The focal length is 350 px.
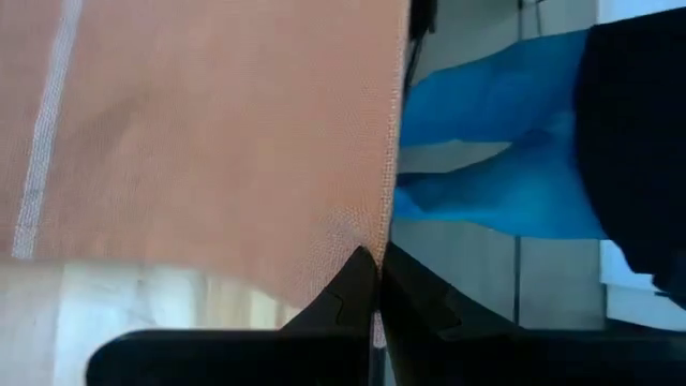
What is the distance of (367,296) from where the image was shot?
6.8cm

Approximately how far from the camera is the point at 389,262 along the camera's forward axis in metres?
0.088

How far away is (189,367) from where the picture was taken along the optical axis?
0.034m

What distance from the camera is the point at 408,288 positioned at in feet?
0.237

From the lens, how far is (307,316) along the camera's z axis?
0.197 ft

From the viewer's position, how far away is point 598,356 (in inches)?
1.36

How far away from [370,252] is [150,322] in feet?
0.447

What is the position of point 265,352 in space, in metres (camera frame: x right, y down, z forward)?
(-0.008, 0.015, 0.034)

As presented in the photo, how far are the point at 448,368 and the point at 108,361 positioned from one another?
0.044 meters

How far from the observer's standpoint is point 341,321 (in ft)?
0.192

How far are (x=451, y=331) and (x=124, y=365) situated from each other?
44 mm

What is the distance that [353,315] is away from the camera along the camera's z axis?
60mm

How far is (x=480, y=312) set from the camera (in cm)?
6.2

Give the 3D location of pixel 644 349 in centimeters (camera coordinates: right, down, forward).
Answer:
(3.0, 1.5, 3.4)

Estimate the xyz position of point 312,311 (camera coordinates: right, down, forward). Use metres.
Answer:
(-0.006, 0.021, 0.062)
